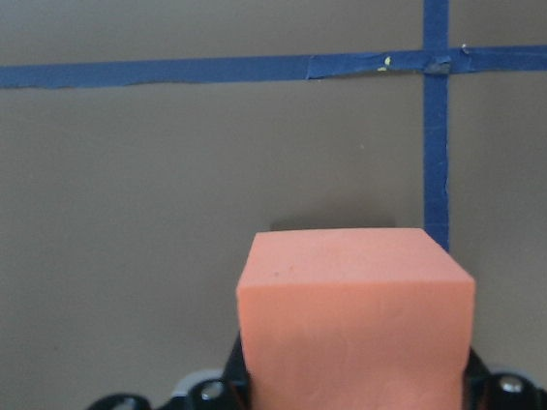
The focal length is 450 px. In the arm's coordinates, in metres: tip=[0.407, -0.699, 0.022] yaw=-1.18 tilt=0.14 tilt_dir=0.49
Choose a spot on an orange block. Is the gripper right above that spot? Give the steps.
Orange block: pixel (355, 317)
Going straight down, the gripper lands at: (345, 341)
Error right in the image ≈ 0.002 m
Error up in the image ≈ 0.018 m
Image right, in the arm's axes = (cos(yaw), sin(yaw)) = (cos(-1.18), sin(-1.18)) = (0.381, -0.925)
Image up, in the arm's axes = (-sin(yaw), cos(yaw)) = (0.925, 0.381)
Move = error right · image right + error up · image up = 0.002 · (0.381, -0.925) + 0.018 · (0.925, 0.381) = (0.017, 0.005) m
Target = tip + move = (0.407, -0.699) + (0.017, 0.005) = (0.424, -0.694) m
Length of the move = √(0.017² + 0.005²) = 0.018 m
Lined up (within 0.02 m)? 0.018 < 0.02, so yes
